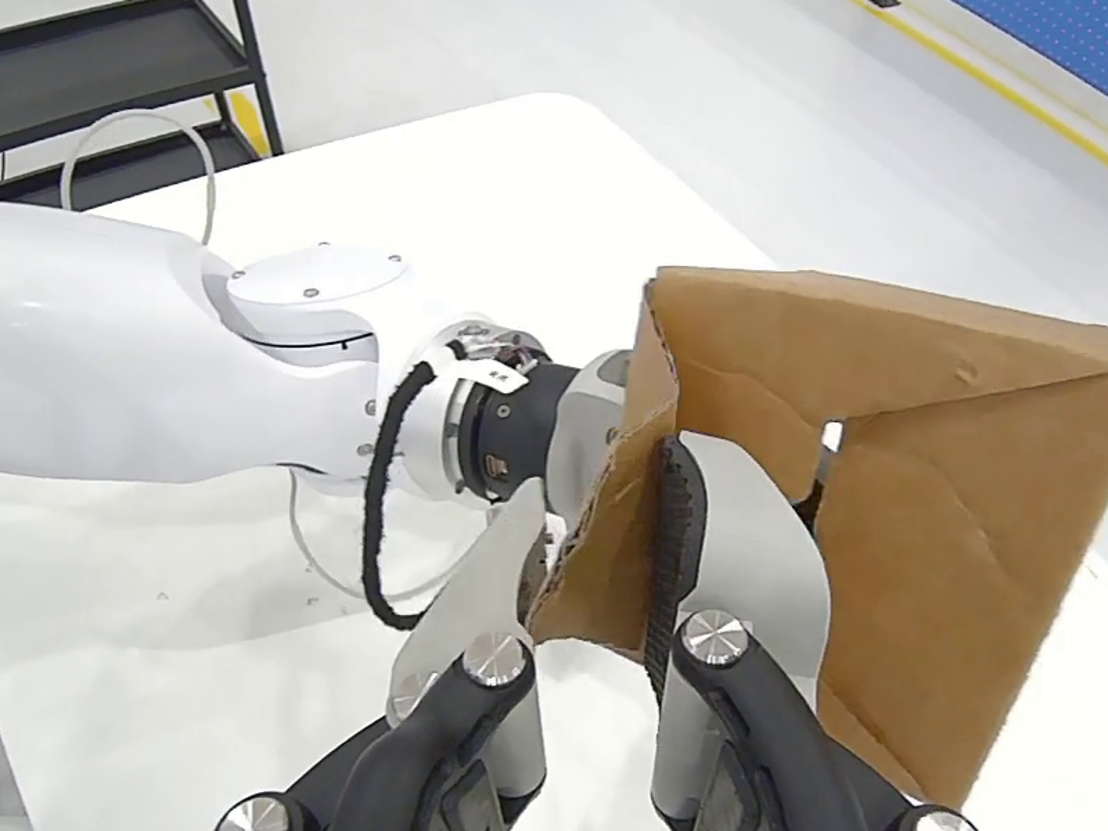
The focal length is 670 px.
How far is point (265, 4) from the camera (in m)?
1.98
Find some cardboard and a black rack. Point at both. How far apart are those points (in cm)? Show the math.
Cardboard: at (989, 430), depth ~ 11.0 cm
Black rack: at (60, 74), depth ~ 109.7 cm
Offset in the image plane ~ 122.1 cm
Depth offset = 109.7 - 11.0 = 98.7 cm
Distance = sqrt(offset in the image plane**2 + depth offset**2) = sqrt(122.1**2 + 98.7**2) = 157.0 cm
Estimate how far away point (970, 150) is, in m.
2.05
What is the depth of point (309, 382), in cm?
26.0
